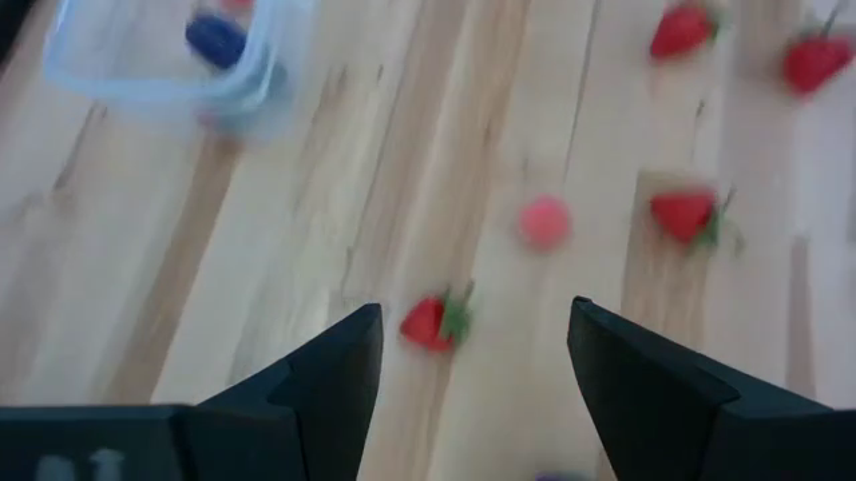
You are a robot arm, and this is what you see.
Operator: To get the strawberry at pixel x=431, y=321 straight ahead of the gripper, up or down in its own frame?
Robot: down
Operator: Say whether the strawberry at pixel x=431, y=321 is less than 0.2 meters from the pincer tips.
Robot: yes
